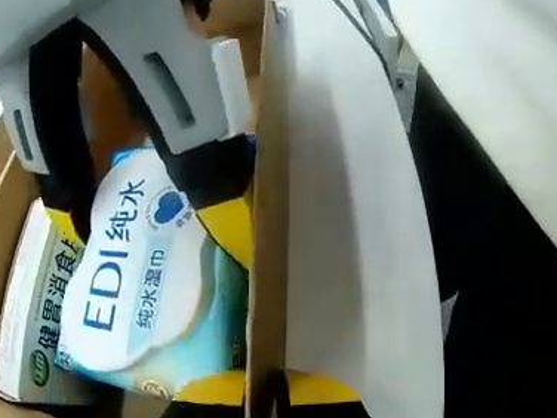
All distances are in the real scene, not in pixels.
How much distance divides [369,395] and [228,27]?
0.900 ft

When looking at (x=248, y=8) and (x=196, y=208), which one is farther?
(x=248, y=8)

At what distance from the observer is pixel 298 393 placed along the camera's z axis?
82 mm

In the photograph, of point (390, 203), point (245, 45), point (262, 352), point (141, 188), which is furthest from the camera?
point (245, 45)

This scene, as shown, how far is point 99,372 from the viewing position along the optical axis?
0.10 m

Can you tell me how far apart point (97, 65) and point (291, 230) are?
20.5 centimetres

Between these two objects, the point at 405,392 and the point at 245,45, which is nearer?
the point at 405,392

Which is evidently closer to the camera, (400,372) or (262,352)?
(262,352)

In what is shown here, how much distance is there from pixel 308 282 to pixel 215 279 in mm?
66

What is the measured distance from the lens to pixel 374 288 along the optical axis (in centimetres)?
16.2

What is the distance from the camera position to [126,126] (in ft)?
0.80

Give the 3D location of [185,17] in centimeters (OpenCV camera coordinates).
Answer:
(-2.4, -5.4, 7.3)

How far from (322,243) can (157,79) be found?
128mm

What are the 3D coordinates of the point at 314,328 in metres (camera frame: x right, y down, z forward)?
(0.020, 0.062, 0.156)

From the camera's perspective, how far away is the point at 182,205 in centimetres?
13.1

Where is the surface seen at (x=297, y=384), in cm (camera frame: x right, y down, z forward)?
(0.6, 5.4, 8.7)

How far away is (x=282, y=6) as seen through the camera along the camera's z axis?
0.35 meters

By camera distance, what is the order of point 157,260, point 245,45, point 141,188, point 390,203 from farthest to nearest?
point 245,45 > point 390,203 > point 141,188 > point 157,260

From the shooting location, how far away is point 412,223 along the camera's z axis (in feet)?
0.58

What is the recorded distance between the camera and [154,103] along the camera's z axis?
0.287 feet

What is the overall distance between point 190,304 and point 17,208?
0.13 meters

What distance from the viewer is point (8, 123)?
0.10 metres

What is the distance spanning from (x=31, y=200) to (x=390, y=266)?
0.22 metres
